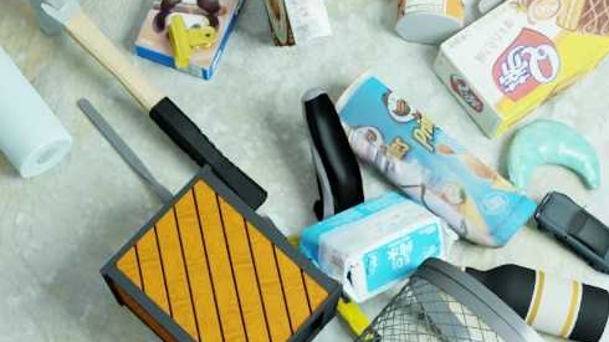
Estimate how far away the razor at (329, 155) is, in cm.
116.5
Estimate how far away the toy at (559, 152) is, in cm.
121.6
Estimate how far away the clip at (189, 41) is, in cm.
120.6
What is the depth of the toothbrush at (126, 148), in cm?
120.6
